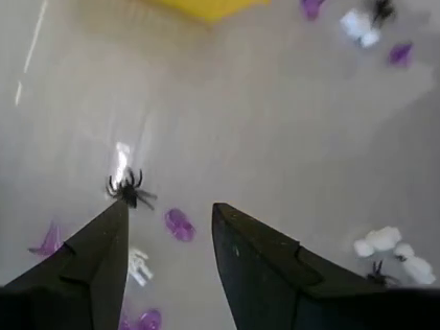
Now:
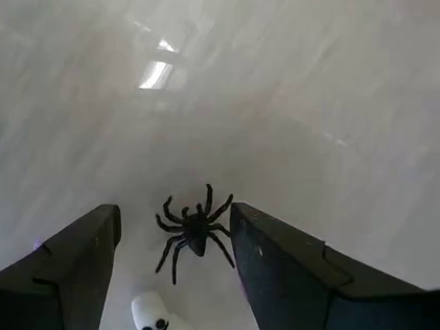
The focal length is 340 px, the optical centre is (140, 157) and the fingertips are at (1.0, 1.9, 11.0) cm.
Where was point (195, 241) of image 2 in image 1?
[130, 201]
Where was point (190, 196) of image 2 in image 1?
[121, 175]
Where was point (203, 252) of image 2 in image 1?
[135, 206]
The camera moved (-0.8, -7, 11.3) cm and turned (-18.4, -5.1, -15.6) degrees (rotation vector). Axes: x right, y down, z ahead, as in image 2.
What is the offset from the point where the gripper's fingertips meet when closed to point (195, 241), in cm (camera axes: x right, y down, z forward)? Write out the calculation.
Match in image 1: (130, 201)
Lens distortion: small
Corrected for the turn = (130, 201) rotated by (18.4, 5.1, 15.6) degrees = (164, 92)
Parallax in y = 92 - 241 = -149 px
Pixels from centre = 92 - 157 = -65 px
Depth = (focal length * move down - pixels from centre * move ahead) / parallax = (340 * (-7) - (-65) * 11.3) / (-149) = (-2380 - (-734.5)) / (-149) = -1645.5 / (-149) = 11.0 cm
Right of the camera = (x - centre x) * depth / focal length = (195 - 140) * 11.0 / 340 = 1.8 cm
Down from the camera = (y - centre y) * depth / focal length = (241 - 157) * 11.0 / 340 = 2.7 cm
From the fingertips = (right, down, depth) - fingertips = (1.8, 2.7, 11.0) - (1.0, 1.9, 11.0) = (0.8, 0.8, 0.0) cm
Between the fingers? yes
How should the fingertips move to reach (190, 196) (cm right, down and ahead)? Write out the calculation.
Match in image 1: (121, 175)
Lens distortion: small
Corrected for the turn = (121, 175) rotated by (18.4, 5.1, 15.6) degrees = (162, 63)
Parallax in y = 63 - 196 = -133 px
Pixels from centre = 63 - 157 = -94 px
Depth = (focal length * move down - pixels from centre * move ahead) / parallax = (340 * (-7) - (-94) * 11.3) / (-133) = (-2380 - (-1062.2)) / (-133) = -1317.8 / (-133) = 9.9 cm
Right of the camera = (x - centre x) * depth / focal length = (190 - 140) * 9.9 / 340 = 1.5 cm
Down from the camera = (y - centre y) * depth / focal length = (196 - 157) * 9.9 / 340 = 1.1 cm
From the fingertips = (right, down, depth) - fingertips = (1.5, 1.1, 9.9) - (1.0, 1.9, 11.0) = (0.5, -0.8, -1.1) cm
Between the fingers? maybe
